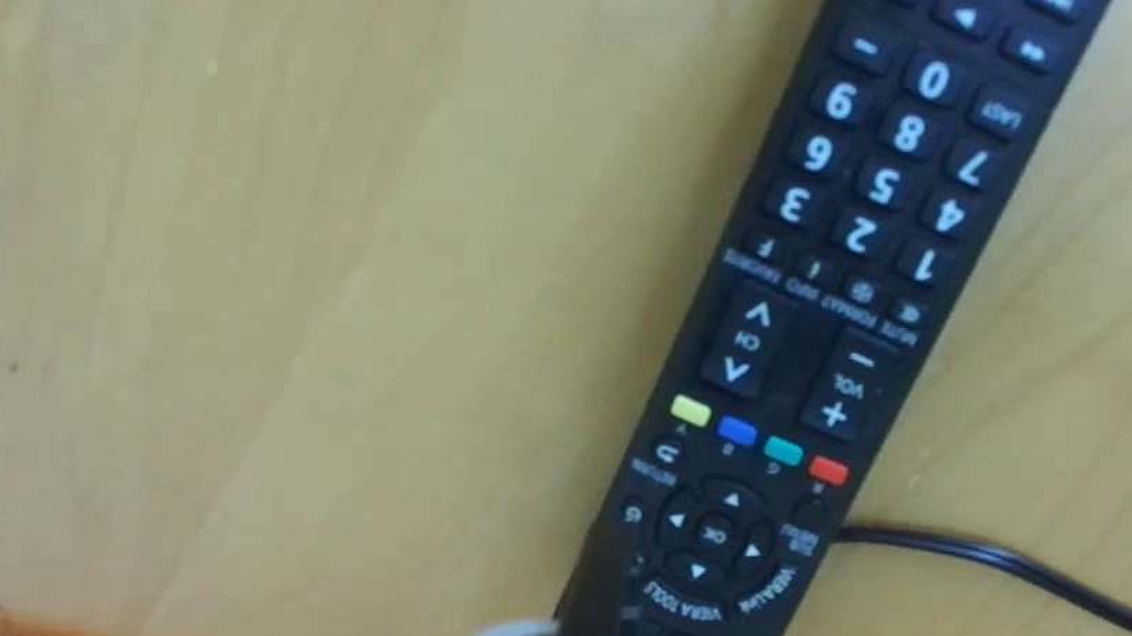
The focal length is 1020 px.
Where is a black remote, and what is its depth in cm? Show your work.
Pixel: (954, 32)
Edge pixels: (723, 238), (931, 344)
Apparent size = sqrt((931 - 723)^2 + (344 - 238)^2) = 233 px
Actual size: about 4.8 cm
Depth = focal length * actual size / apparent size = 1020 * 4.8 / 233 = 21.0 cm
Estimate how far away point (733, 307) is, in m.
0.208
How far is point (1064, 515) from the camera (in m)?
0.254
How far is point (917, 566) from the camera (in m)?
0.260
